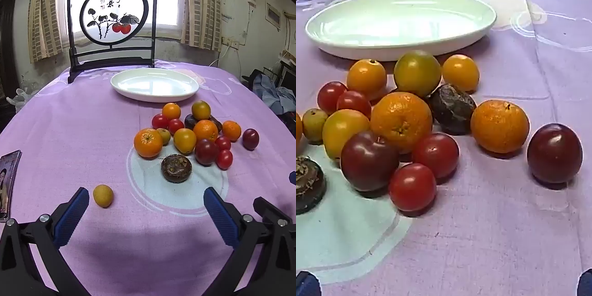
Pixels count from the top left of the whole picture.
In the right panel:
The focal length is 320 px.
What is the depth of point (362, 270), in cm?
17.2
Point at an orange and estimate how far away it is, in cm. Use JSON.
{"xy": [499, 126], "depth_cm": 22.3}
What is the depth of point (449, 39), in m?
0.31
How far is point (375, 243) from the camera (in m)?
0.19
